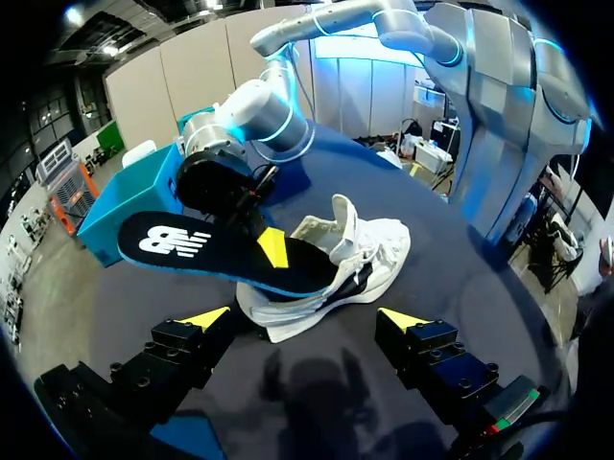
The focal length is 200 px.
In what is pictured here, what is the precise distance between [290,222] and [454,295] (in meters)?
0.352

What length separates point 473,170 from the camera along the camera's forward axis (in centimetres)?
53.1

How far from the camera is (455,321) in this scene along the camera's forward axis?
0.239 m

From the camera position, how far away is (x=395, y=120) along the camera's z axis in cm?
235.5

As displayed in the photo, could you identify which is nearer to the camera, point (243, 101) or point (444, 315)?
point (444, 315)

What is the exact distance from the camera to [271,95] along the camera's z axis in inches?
11.21

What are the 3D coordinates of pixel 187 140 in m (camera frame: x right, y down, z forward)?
(-0.213, -0.172, 0.294)

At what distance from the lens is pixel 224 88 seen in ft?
5.358

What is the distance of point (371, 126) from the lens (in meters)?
2.359

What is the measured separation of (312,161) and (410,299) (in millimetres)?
493

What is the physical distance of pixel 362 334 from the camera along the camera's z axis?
10.01 inches

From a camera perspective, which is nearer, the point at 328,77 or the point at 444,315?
the point at 444,315

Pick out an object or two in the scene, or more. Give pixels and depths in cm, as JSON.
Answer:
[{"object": "shoe", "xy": [361, 254], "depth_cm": 23.2}]

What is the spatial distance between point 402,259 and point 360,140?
102.07 inches

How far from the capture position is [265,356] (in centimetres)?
24.3

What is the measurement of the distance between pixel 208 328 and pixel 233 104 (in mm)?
347

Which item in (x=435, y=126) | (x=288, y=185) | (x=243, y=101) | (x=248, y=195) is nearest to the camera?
(x=248, y=195)

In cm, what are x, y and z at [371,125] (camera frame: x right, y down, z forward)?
(89.6, -148.2, 234.0)
